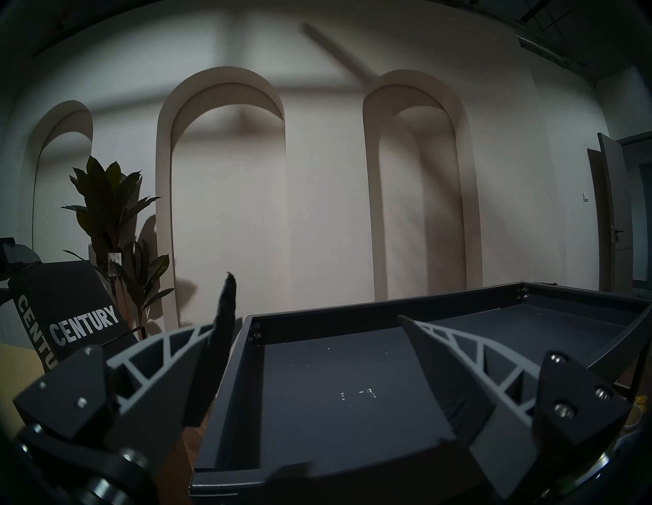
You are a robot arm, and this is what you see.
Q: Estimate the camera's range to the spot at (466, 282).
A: 1.79 m.
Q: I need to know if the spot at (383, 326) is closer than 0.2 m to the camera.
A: No.
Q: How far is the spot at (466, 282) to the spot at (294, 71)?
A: 1.91 m.
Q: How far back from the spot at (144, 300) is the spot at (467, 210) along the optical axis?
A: 0.41 m.
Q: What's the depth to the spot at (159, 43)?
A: 1.37 m.
